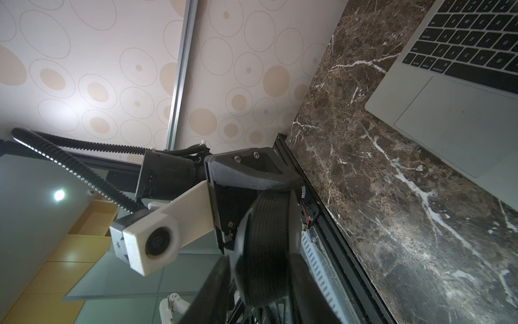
If the end effector should aim straight at the silver-grey laptop, what in-plane move is needed? -> Right: 27.2 cm, then up: 4.9 cm
How far should the hand move laterally to line up with the keyboard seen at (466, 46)? -> Right: 29.1 cm
Suppose you drive the end effector forward by 10 cm. Would you still come up short of the silver-grey laptop? -> Yes
how far forward must the claw go to be level with the keyboard -> ~23.4 cm
Where is the keyboard vertically relative to where my hand is pointing, in the wrist camera image? -> Up: 10.9 cm
